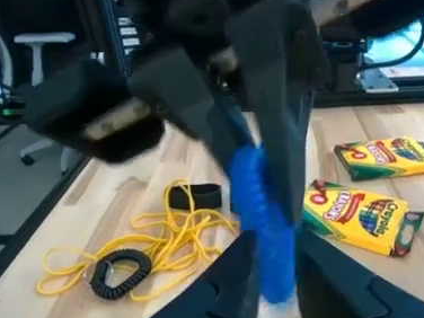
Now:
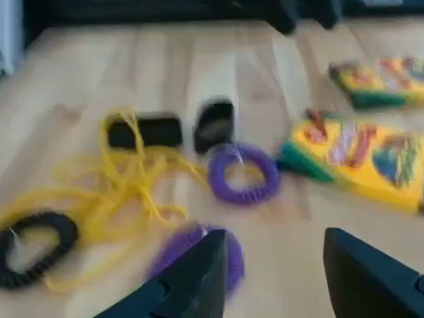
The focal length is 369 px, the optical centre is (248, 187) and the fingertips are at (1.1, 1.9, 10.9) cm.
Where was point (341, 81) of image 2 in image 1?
[343, 158]
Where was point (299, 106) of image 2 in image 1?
[310, 177]
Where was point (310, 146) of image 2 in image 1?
[314, 207]
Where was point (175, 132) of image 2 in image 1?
[217, 198]
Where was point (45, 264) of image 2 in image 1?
[132, 284]
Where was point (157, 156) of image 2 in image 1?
[204, 214]
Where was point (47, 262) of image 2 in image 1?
[134, 282]
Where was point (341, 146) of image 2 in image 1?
[337, 207]
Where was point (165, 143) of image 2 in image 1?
[209, 206]
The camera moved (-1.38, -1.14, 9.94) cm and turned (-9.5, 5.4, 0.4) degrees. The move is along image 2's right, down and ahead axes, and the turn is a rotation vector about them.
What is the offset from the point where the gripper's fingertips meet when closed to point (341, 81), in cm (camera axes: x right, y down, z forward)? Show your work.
Same point in image 1: (343, 158)
Lens distortion: small
Without the rotation = (343, 158) rotated by (9.5, -5.4, -0.4) degrees = (308, 96)
Shift in x = 308 − 341 = -33 px
Pixels from centre = 308 − 248 = 60 px
Depth = (focal length × move right − pixels from centre × move ahead) / shift = (369 × (-1.38) − 60 × 9.94) / (-33) = (-509.22 − 596.4) / (-33) = -1105.62 / (-33) = 33.5 cm
Right of the camera = (x − centre x) × depth / focal length = (341 − 248) × 33.5 / 369 = 8.4 cm
Down from the camera = (y − centre y) × depth / focal length = (81 − 187) × 33.5 / 369 = -9.6 cm
From the fingertips = (right, down, depth) − fingertips = (8.4, -9.6, 33.5) − (1.1, 1.9, 10.9) = (7.3, -11.5, 22.6) cm
Between the fingers? no
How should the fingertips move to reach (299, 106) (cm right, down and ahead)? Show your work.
Same point in image 1: (310, 177)
Lens distortion: small
Without the rotation = (310, 177) rotated by (9.5, -5.4, -0.4) degrees = (275, 115)
Shift in x = 275 − 299 = -24 px
Pixels from centre = 275 − 248 = 27 px
Depth = (focal length × move right − pixels from centre × move ahead) / shift = (369 × (-1.38) − 27 × 9.94) / (-24) = (-509.22 − 268.38) / (-24) = -777.6 / (-24) = 32.4 cm
Right of the camera = (x − centre x) × depth / focal length = (299 − 248) × 32.4 / 369 = 4.5 cm
Down from the camera = (y − centre y) × depth / focal length = (106 − 187) × 32.4 / 369 = -7.1 cm
From the fingertips = (right, down, depth) − fingertips = (4.5, -7.1, 32.4) − (1.1, 1.9, 10.9) = (3.4, -9.0, 21.5) cm
Between the fingers? no
